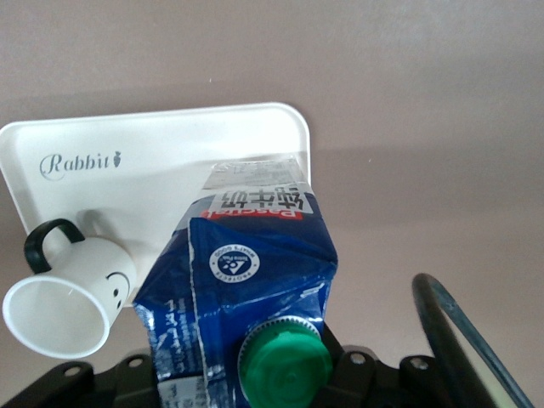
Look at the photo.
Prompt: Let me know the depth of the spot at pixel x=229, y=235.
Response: 5.2 in, roughly.

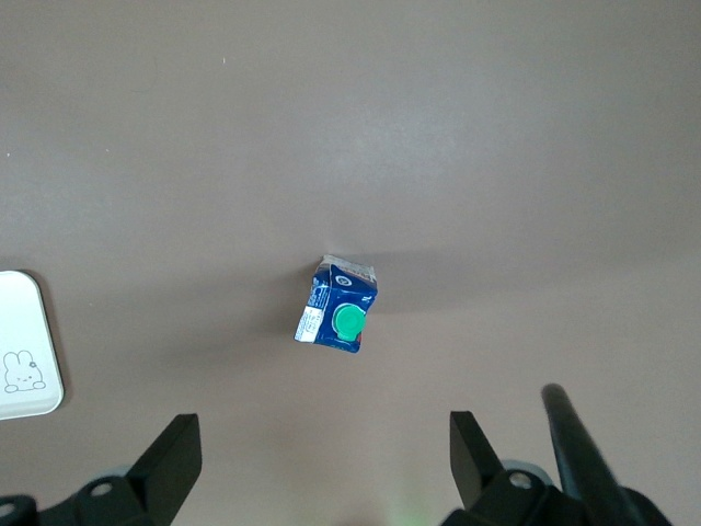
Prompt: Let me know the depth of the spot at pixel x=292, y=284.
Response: 24.7 in, roughly.

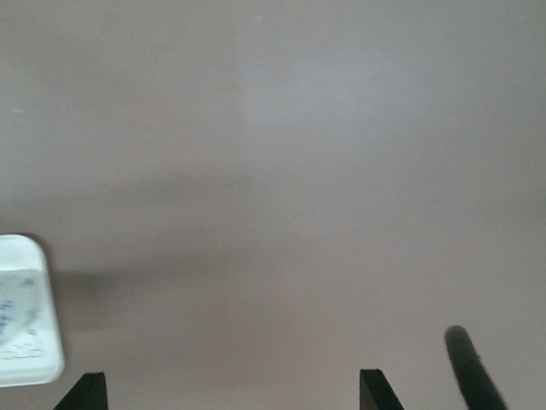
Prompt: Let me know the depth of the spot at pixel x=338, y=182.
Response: 22.8 in, roughly.

